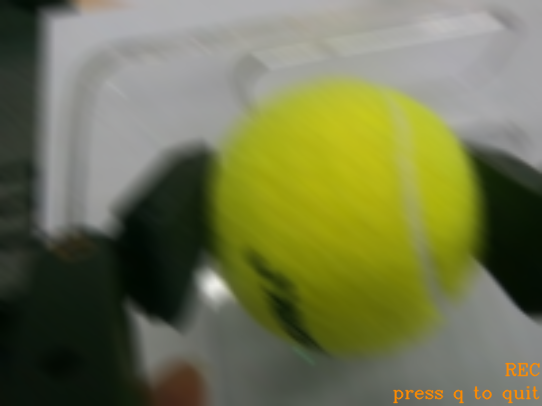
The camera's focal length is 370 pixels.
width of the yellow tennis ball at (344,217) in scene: 6.5 cm.
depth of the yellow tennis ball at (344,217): 7.3 cm.
